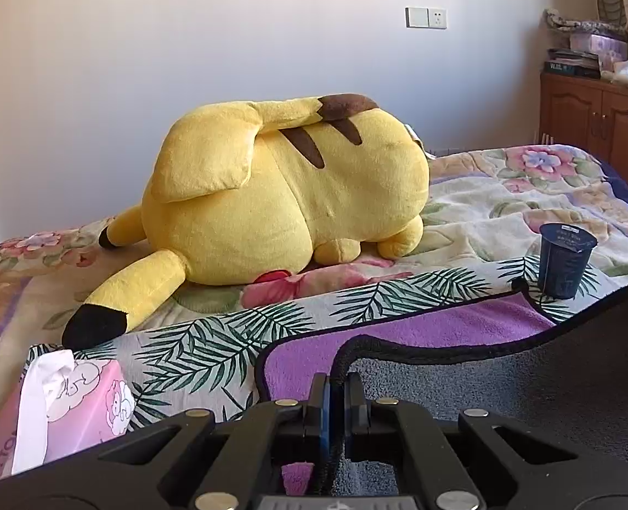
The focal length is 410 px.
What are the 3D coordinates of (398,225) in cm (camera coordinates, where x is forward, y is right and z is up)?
(53.1, 11.1, 3.9)

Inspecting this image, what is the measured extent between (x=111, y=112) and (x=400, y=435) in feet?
5.03

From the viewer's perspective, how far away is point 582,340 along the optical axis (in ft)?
0.68

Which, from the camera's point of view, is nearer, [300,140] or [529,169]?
[300,140]

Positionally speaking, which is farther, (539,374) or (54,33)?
(54,33)

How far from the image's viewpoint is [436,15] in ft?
4.41

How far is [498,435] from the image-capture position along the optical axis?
7.5 centimetres

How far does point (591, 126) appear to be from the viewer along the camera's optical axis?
1.29 metres

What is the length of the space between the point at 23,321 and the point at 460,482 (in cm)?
55.2

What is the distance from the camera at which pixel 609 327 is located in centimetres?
20.5

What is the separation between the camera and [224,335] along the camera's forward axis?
378mm

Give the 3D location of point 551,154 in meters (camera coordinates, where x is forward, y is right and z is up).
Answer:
(0.835, 0.558, 0.251)

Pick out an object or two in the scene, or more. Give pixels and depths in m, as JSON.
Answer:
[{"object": "yellow plush", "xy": [281, 199], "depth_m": 0.479}, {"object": "bed", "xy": [528, 205], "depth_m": 0.657}, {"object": "purple towel", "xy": [424, 331], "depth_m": 0.351}, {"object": "pink tissue pack", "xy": [61, 413], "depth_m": 0.217}]

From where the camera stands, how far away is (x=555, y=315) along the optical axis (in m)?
0.35

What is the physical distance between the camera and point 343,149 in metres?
0.50

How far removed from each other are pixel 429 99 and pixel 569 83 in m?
0.62

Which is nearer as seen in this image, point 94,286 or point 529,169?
point 94,286

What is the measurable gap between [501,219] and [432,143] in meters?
1.06
